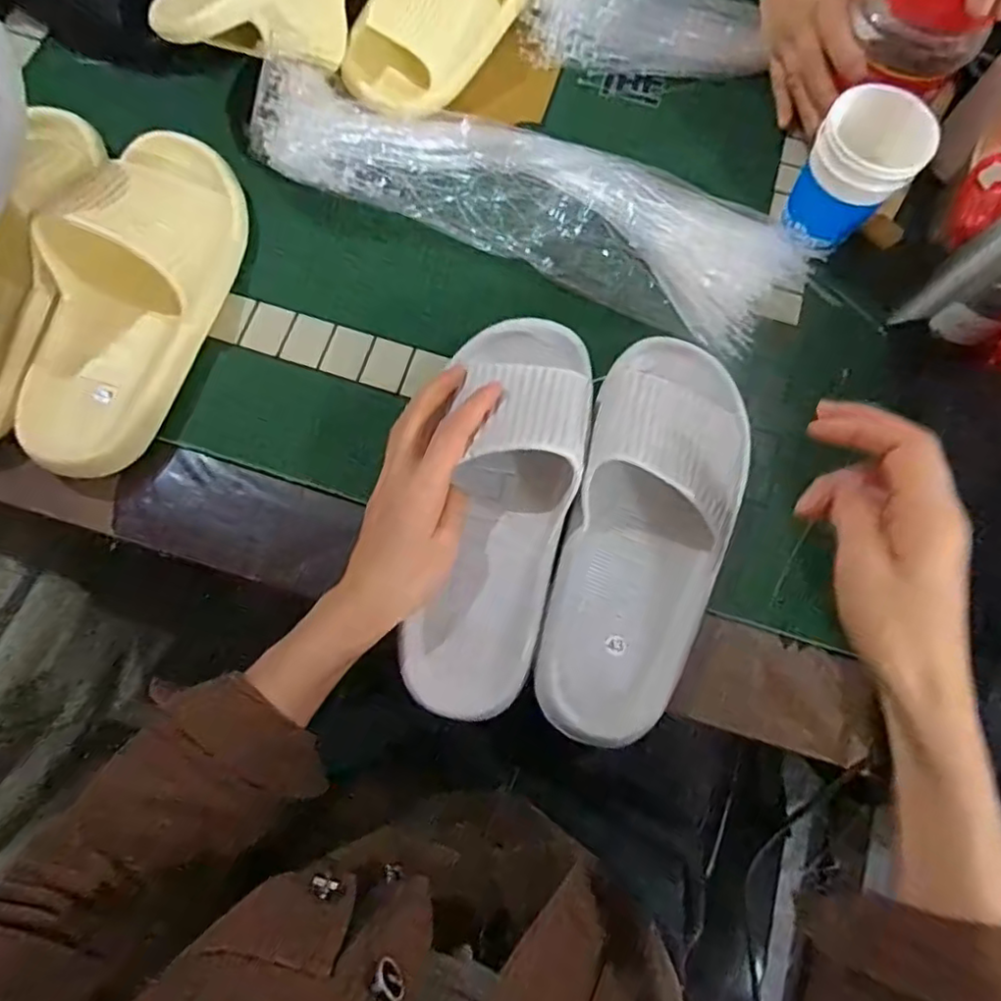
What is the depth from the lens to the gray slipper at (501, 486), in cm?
39.5
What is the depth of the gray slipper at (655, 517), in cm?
38.9
